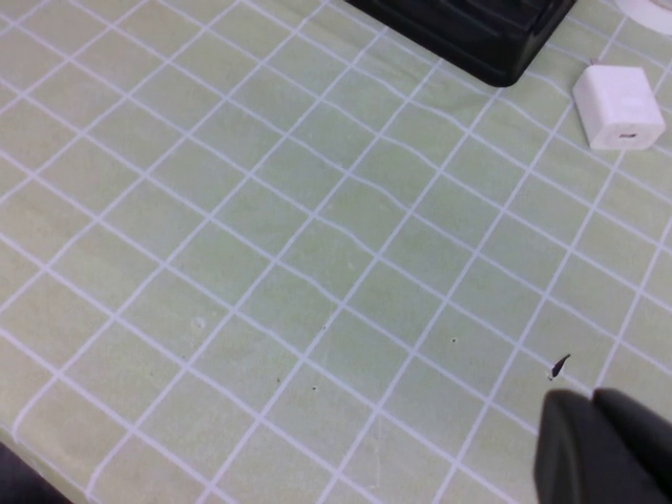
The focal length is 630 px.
### Which of the white charger located at 618,104 and point 272,351 is at the greater distance from the camera? Reply in plain English.
The farther one is the white charger located at 618,104.

### Ranking point 29,69 and point 37,254 by distance from the camera, which comes out farther? Reply in plain English.
That would be point 29,69.

### does point 375,487 exceed 0.24 m in distance from the camera
Reply YES or NO.
YES.

### Depth of point 479,381 from the viewer (meters)? Reply in plain English.
Roughly 0.36 m.

